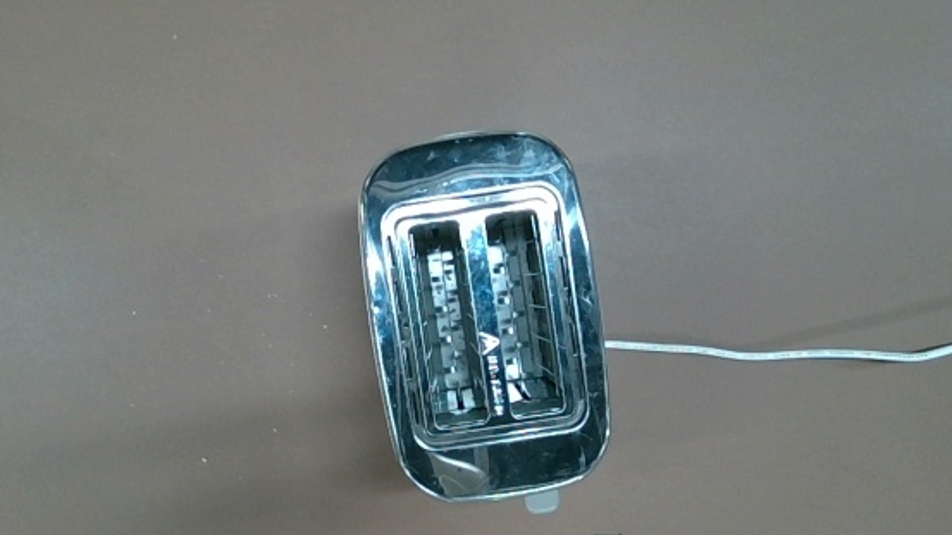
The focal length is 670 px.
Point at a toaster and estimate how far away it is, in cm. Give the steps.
Pixel: (484, 312)
Edge pixels: (462, 135), (507, 495)
Apparent span = √((507 − 462)² + (495 − 135)²) = 363 px
Physical span ≈ 24.6 cm
Depth = focal length × physical span ÷ apparent span = 670 × 24.6 ÷ 363 = 45.4 cm
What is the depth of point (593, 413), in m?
0.45
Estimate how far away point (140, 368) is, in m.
0.63
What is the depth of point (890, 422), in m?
0.63
